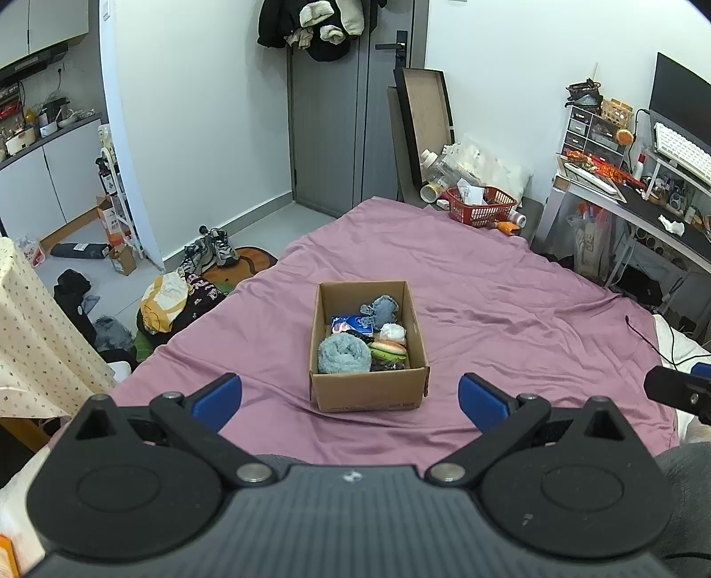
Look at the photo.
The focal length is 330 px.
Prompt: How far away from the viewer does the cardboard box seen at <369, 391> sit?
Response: ~0.419 m

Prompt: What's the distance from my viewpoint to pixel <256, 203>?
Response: ~1.727 m

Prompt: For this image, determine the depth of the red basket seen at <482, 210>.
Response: ~0.862 m

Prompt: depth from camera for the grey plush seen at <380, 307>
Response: ~0.551 m

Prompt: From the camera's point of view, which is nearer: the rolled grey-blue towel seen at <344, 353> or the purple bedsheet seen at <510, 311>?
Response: the rolled grey-blue towel

